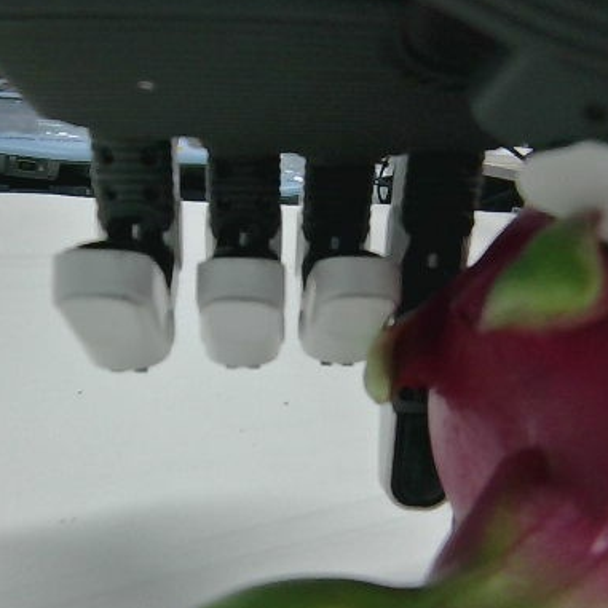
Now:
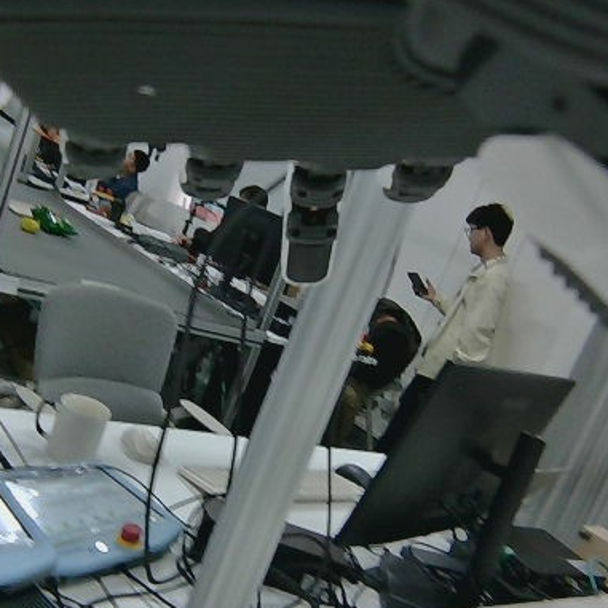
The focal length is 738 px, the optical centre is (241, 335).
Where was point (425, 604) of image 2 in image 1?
hidden
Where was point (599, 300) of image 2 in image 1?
on the gripper
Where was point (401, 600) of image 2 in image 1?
hidden
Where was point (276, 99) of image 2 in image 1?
on the gripper
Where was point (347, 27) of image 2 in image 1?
on the gripper
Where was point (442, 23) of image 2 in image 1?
on the gripper
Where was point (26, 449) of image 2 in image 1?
out of view
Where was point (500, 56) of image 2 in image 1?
on the gripper
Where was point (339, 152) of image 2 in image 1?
on the gripper
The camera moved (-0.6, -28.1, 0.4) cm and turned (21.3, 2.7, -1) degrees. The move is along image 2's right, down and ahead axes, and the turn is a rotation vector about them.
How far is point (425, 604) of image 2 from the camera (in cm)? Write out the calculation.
Same point in image 1: hidden, so can't triangulate
Estimated depth ≈ 113.0 cm
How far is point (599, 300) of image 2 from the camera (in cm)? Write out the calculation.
Same point in image 1: it moves with the camera, so can't triangulate
Estimated depth ≈ 10.7 cm
